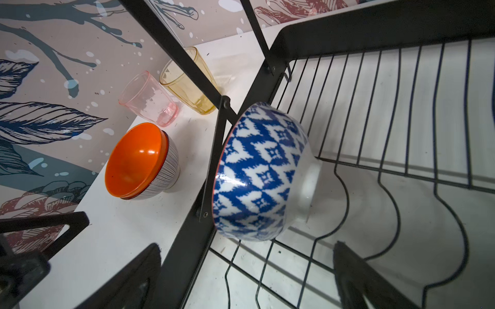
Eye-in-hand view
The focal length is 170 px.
To drag the dish rack seen at [380, 74] away from the centre of the photo, which way should it be pulled, left or right?
right

To hide the part of the dish rack seen at [380, 74], which half of the photo should you cover, the right or left?
right

